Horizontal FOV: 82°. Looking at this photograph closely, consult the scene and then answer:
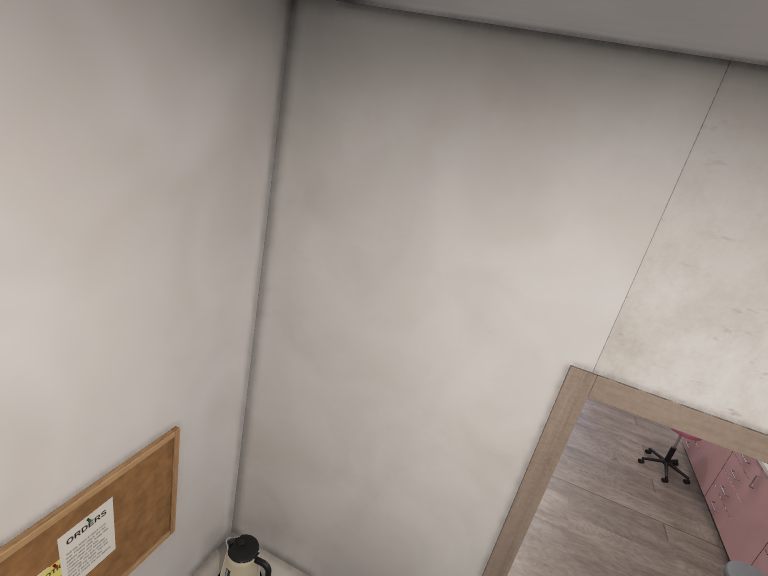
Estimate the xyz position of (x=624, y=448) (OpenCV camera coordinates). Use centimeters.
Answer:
(256.7, 171.3, 472.5)

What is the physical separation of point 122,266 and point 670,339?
1351mm

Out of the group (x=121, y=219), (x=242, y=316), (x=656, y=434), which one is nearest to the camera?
(x=121, y=219)

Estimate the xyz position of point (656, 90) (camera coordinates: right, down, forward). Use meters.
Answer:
(0.619, -0.449, 1.006)

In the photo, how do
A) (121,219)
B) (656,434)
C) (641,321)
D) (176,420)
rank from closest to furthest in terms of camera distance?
(121,219) → (641,321) → (176,420) → (656,434)

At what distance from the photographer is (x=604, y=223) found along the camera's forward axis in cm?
111.7

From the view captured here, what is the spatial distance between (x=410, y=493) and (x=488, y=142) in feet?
3.940

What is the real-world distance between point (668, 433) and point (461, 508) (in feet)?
16.012

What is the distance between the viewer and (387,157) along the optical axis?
4.191 feet

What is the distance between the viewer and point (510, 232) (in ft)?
3.961

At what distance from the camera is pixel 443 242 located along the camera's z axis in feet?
4.213

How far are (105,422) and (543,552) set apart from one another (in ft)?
10.840

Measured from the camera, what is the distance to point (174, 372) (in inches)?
51.26

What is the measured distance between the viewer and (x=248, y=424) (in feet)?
5.853

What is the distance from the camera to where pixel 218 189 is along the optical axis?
48.30 inches

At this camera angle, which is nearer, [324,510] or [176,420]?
[176,420]

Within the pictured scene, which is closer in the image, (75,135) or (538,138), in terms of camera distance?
(75,135)

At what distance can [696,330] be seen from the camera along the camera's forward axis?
1106mm

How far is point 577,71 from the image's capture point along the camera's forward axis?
3.449ft

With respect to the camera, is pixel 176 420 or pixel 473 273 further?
pixel 176 420

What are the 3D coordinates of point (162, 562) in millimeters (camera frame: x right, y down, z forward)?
(-785, 973, 1569)

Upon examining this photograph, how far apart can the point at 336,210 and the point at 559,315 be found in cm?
72.6

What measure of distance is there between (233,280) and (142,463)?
0.591 metres
